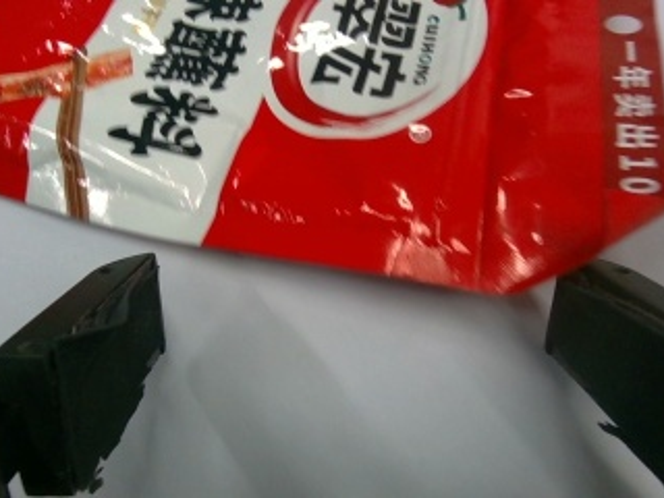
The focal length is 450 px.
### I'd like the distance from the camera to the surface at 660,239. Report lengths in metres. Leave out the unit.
0.112

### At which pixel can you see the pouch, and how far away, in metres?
324,133, 0.128 metres

